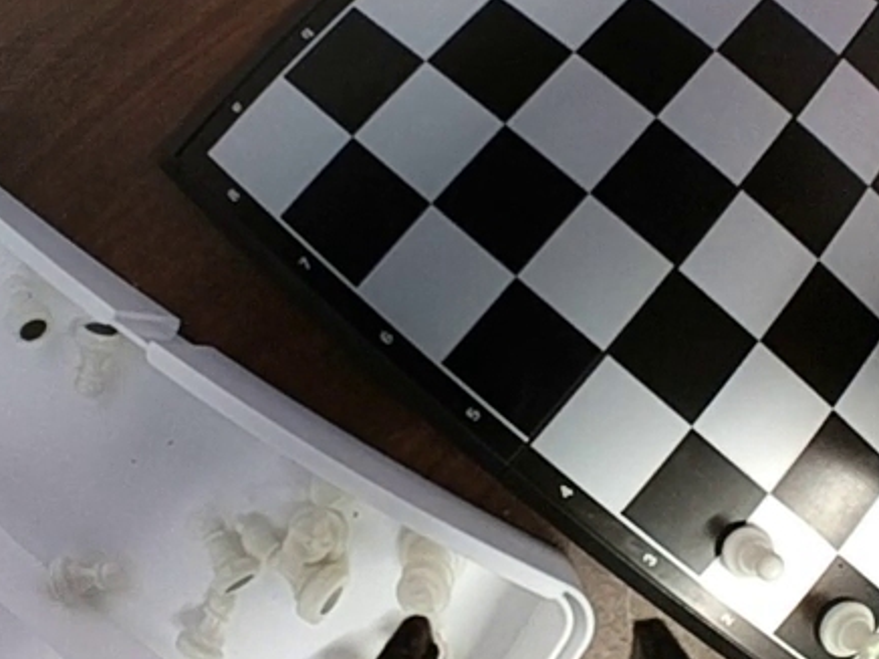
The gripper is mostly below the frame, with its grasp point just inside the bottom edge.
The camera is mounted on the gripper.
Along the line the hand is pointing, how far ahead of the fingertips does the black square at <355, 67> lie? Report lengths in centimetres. 14
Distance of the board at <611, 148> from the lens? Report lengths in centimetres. 19
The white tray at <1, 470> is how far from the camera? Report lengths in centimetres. 18
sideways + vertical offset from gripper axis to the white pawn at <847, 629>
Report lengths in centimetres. 9 right, 7 down
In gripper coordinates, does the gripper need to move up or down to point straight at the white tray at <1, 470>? down
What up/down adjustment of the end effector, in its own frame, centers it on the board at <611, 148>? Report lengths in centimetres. 5 up
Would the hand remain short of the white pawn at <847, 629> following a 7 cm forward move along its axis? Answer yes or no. No.
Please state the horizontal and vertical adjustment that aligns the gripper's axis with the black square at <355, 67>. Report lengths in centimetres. 5 left, 7 up
